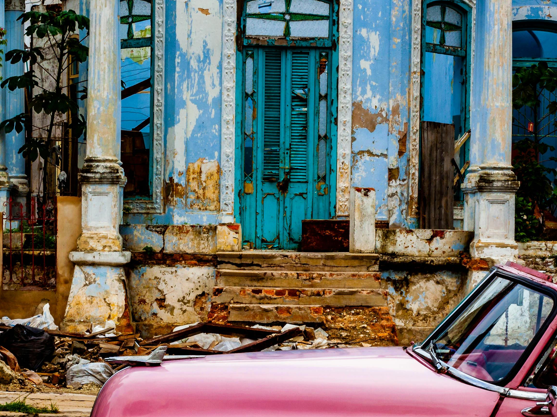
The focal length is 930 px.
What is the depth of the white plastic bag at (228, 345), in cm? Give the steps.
Opposite edges: (213, 350), (239, 338)
Real size: about 32.3 cm
Apparent size = sqrt((239 - 213)^2 + (350 - 338)^2) = 29 px
Distance = focal length * real size / apparent size = 930 * 32.3 / 29 = 1035.8 cm
